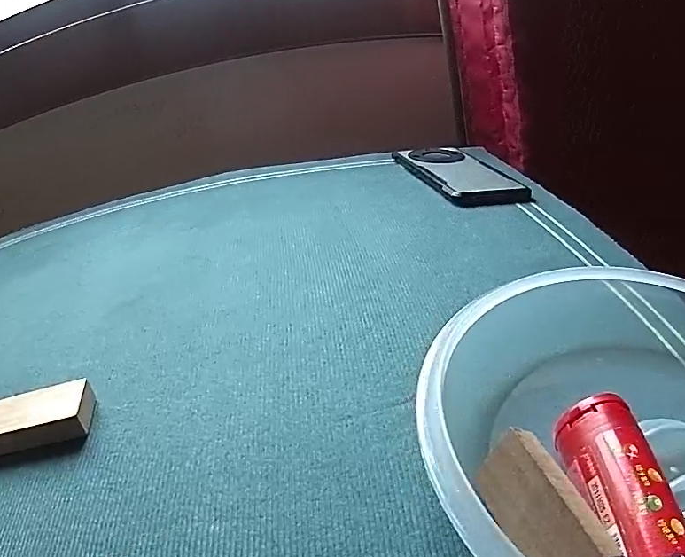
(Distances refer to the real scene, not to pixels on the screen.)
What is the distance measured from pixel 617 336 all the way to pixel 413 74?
0.549 metres

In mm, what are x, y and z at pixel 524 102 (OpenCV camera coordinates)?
(181, -187, 517)

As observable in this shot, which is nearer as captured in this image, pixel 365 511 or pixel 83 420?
pixel 365 511

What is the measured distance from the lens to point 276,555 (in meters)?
0.174

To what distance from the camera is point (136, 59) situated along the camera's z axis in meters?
0.674

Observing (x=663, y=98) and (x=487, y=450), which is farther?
(x=663, y=98)

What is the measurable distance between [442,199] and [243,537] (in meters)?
0.353

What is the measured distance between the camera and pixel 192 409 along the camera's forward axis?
0.248m

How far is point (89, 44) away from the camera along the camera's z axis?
2.149ft

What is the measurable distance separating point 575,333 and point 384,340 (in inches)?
4.07

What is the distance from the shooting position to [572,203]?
552 mm

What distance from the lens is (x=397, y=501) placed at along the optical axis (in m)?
0.192

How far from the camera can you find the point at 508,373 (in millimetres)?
251

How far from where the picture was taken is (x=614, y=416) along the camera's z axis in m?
0.181

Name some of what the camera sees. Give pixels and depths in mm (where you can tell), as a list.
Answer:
- black phone [463,177]: 493 mm
- brown block [542,507]: 157 mm
- clear plastic bowl [481,335]
- red tube [630,512]: 146 mm

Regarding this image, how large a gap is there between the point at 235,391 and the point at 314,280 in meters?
0.110

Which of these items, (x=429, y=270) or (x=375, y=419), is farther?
(x=429, y=270)

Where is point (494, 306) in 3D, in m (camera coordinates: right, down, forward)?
(0.070, 0.011, 0.248)
